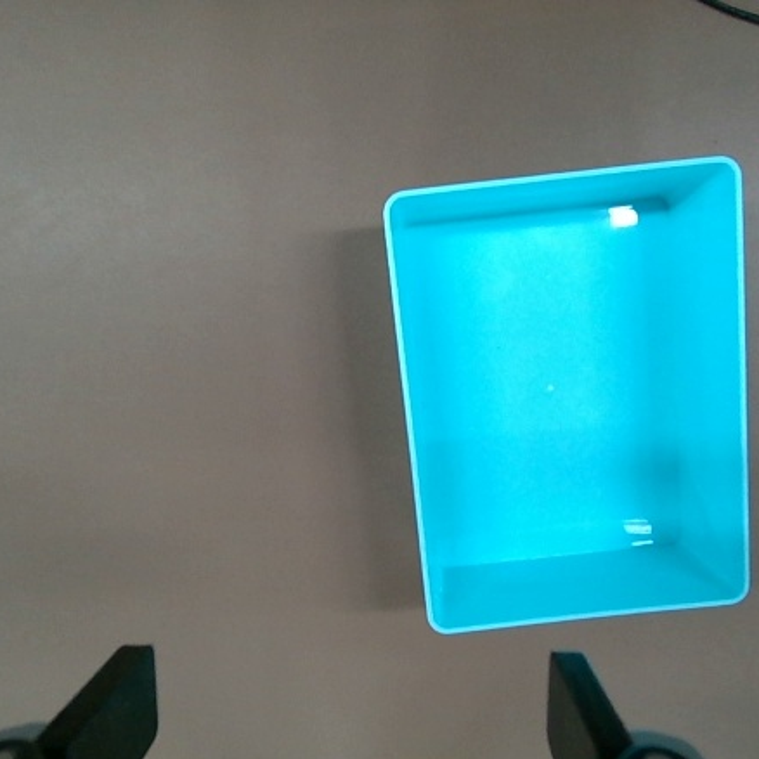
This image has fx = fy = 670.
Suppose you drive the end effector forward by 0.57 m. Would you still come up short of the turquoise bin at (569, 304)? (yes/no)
no

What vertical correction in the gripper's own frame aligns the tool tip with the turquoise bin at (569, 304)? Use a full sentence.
The up/down offset of the turquoise bin at (569, 304) from the tool axis, in the tool frame, is 0.108 m up.

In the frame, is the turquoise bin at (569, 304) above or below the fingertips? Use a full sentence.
The turquoise bin at (569, 304) appears above the fingertips in the frame.

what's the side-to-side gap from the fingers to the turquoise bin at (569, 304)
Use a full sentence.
Measured left/right from the fingertips, the turquoise bin at (569, 304) sits 0.153 m right.

